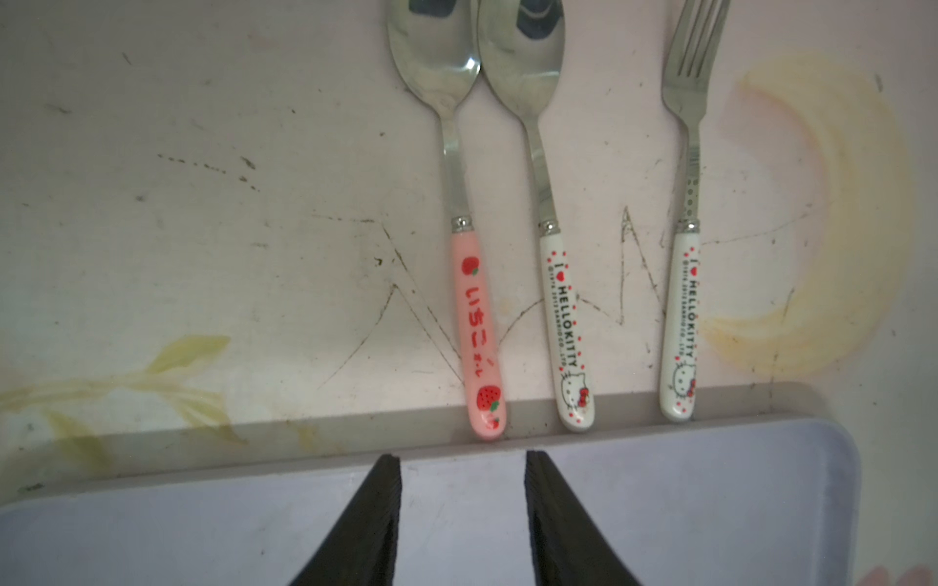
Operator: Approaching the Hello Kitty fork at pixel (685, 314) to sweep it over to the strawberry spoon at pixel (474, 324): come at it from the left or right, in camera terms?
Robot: right
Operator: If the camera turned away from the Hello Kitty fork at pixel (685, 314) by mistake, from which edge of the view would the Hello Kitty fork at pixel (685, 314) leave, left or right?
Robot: right
